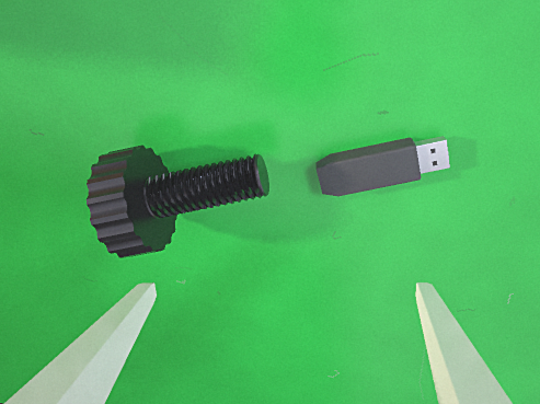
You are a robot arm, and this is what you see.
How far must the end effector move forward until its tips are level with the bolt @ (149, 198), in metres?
To be level with the bolt @ (149, 198), the gripper must still advance 0.046 metres.
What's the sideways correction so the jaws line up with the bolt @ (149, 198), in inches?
Seen from the wrist camera, the bolt @ (149, 198) is offset from the fingertips by 2.0 inches left.
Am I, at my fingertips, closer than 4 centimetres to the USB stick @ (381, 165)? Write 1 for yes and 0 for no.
0
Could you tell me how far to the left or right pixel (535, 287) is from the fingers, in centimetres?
The lateral shift required before the jaws line up with pixel (535, 287) is 10.4 centimetres right.
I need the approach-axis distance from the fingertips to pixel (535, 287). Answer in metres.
The remaining forward travel before the fingers are even with pixel (535, 287) is 0.081 metres.
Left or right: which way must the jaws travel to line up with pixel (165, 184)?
Pixel (165, 184) lies to the gripper's left.
